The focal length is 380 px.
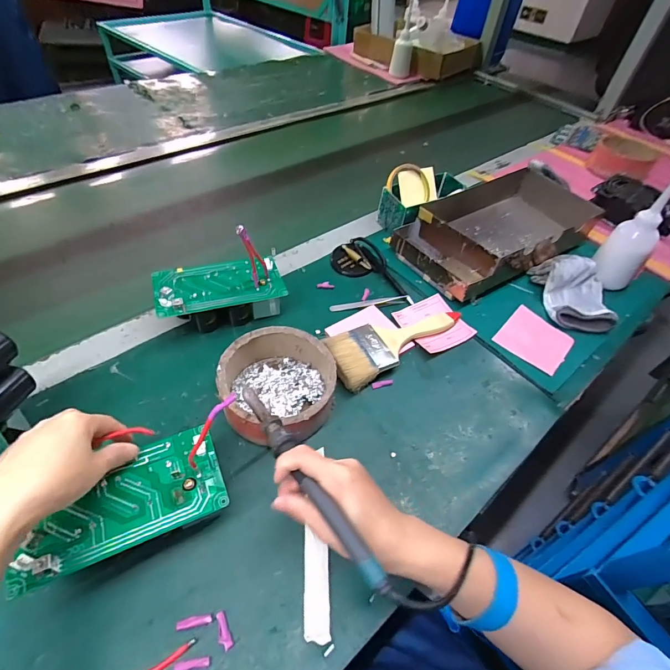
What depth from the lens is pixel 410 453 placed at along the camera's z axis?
41.1 centimetres

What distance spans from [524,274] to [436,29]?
0.941 metres

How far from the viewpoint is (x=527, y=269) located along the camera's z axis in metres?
0.596

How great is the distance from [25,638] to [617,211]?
37.94 inches

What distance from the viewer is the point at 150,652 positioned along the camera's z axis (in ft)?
0.940

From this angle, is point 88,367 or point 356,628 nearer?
point 356,628

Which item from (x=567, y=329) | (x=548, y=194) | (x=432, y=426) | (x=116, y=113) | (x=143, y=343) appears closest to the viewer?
(x=432, y=426)

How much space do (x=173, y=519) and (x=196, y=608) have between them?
0.075m

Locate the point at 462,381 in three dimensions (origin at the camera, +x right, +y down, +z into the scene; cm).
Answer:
(15.7, 5.8, 47.2)

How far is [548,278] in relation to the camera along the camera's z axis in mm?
560

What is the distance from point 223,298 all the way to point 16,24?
1.830 metres

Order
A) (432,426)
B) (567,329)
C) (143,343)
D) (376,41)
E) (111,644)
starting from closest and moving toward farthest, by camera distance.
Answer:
(111,644)
(432,426)
(143,343)
(567,329)
(376,41)

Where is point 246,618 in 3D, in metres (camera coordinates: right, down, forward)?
(-0.072, 0.228, 0.307)

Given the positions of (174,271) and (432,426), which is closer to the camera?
(432,426)

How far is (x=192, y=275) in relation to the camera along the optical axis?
47.9 centimetres

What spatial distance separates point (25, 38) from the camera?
1.475m

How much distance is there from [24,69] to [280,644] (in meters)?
2.156

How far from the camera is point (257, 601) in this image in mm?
315

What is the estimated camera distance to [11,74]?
4.987 ft

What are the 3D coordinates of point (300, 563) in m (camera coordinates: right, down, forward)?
(-0.030, 0.200, 0.333)

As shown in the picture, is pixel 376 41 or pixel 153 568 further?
pixel 376 41

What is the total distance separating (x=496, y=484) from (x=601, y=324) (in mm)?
299

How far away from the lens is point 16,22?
1433 millimetres
